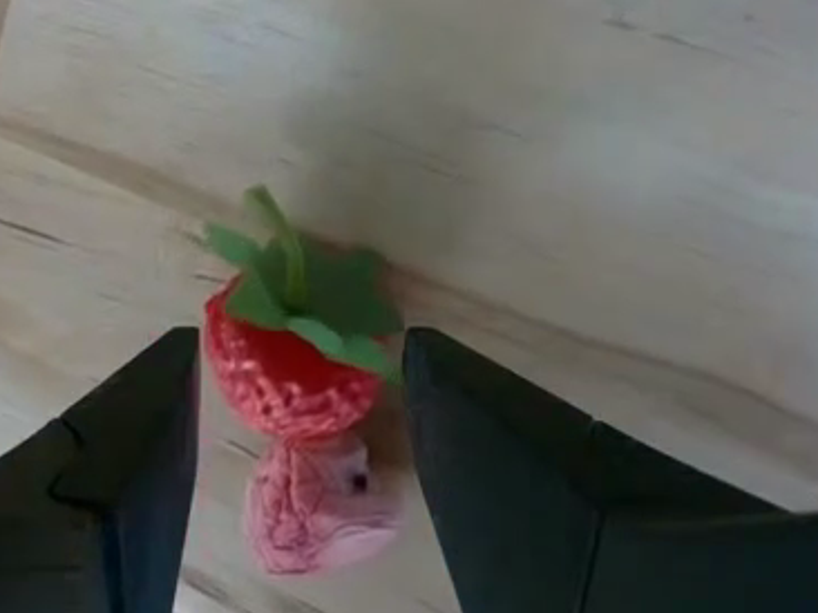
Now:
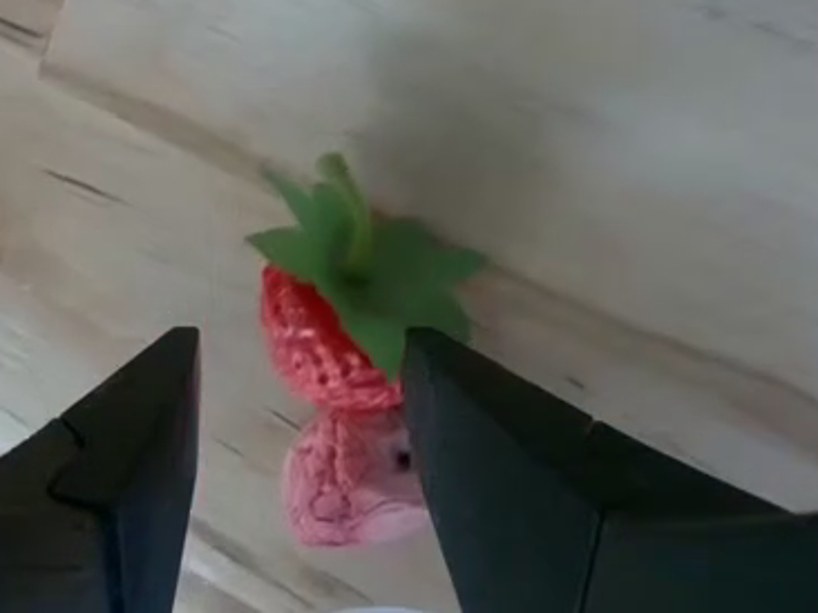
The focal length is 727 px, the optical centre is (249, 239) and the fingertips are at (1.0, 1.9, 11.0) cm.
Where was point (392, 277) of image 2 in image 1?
[334, 300]
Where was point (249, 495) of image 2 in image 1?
[214, 526]
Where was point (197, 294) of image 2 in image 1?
[148, 329]
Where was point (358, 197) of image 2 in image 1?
[288, 228]
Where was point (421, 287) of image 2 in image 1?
[360, 309]
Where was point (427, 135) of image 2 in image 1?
[357, 159]
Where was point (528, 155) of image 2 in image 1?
[456, 173]
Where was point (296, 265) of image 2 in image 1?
[237, 296]
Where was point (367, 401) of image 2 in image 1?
[313, 428]
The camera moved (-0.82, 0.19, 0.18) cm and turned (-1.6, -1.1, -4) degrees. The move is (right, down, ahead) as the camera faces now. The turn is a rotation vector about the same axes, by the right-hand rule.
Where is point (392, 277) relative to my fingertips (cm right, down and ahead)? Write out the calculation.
Match in image 1: (334, 300)
Lens distortion: small
Without the rotation = (334, 300) rotated by (1.6, 1.1, 4) degrees = (344, 286)
Parallax in x = 344 - 392 = -48 px
Pixels from centre = 344 - 249 = 95 px
Depth = (focal length * move right - pixels from centre * move ahead) / parallax = (727 * (-0.82) - 95 * 0.18) / (-48) = (-596.14 - 17.1) / (-48) = -613.24 / (-48) = 12.8 cm
Right of the camera = (x - centre x) * depth / focal length = (392 - 249) * 12.8 / 727 = 2.5 cm
Down from the camera = (y - centre y) * depth / focal length = (277 - 239) * 12.8 / 727 = 0.7 cm
From the fingertips = (right, down, depth) - fingertips = (2.5, 0.7, 12.8) - (1.0, 1.9, 11.0) = (1.5, -1.2, 1.8) cm
Between the fingers? no
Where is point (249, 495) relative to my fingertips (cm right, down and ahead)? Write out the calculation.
Match in image 1: (214, 526)
Lens distortion: small
Without the rotation = (214, 526) rotated by (1.6, 1.1, 4) degrees = (209, 500)
Parallax in x = 209 - 249 = -40 px
Pixels from centre = 209 - 249 = -40 px
Depth = (focal length * move right - pixels from centre * move ahead) / parallax = (727 * (-0.82) - (-40) * 0.18) / (-40) = (-596.14 - (-7.2)) / (-40) = -588.94 / (-40) = 14.7 cm
Right of the camera = (x - centre x) * depth / focal length = (249 - 249) * 14.7 / 727 = 0.0 cm
Down from the camera = (y - centre y) * depth / focal length = (495 - 239) * 14.7 / 727 = 5.2 cm
From the fingertips = (right, down, depth) - fingertips = (0.0, 5.2, 14.7) - (1.0, 1.9, 11.0) = (-1.0, 3.3, 3.7) cm
Between the fingers? no
